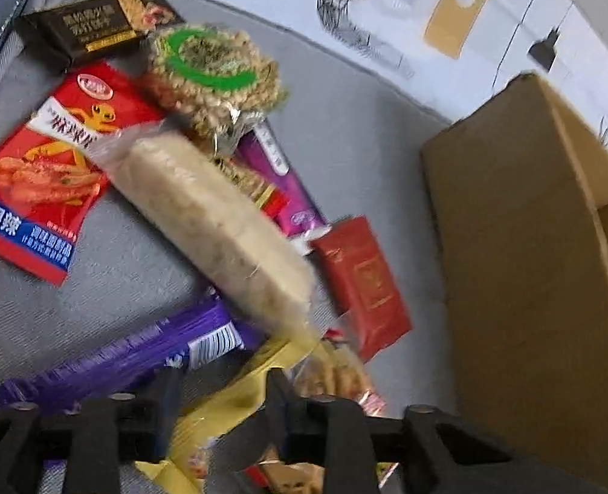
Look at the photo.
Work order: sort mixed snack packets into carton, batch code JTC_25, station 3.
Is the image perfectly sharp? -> No, it looks somewhat soft and blurry, especially around the pale bar in the middle.
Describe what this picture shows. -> Assorted wrapped snacks lie on a grey surface next to a box, with dark gripper fingers at the bottom edge.
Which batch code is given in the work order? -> JTC_25
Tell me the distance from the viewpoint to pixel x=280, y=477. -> 16.1 centimetres
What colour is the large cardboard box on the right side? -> The cardboard box is brown.
